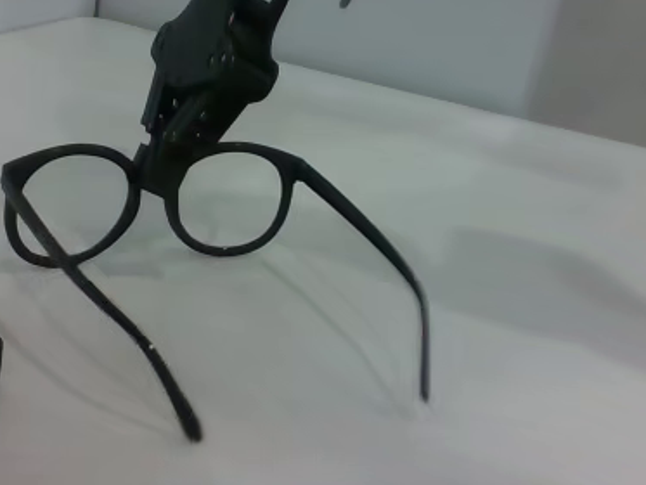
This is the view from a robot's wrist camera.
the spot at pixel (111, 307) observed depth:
408 mm.
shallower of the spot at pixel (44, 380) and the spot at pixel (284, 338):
The spot at pixel (44, 380).
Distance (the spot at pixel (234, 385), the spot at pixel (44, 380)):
70 mm.
